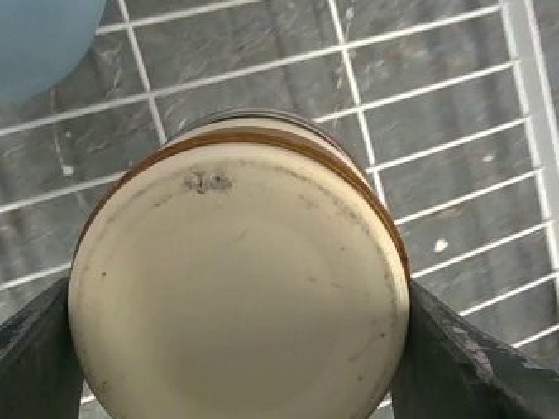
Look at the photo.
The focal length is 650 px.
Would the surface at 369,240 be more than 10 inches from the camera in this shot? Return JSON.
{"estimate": false}
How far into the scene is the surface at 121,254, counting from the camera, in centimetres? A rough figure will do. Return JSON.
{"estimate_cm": 11}
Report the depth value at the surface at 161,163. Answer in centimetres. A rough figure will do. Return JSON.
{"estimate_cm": 11}
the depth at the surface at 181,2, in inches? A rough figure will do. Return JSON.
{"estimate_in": 11}
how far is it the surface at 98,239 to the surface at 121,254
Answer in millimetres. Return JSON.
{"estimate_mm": 5}
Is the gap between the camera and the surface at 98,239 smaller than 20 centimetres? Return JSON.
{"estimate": true}
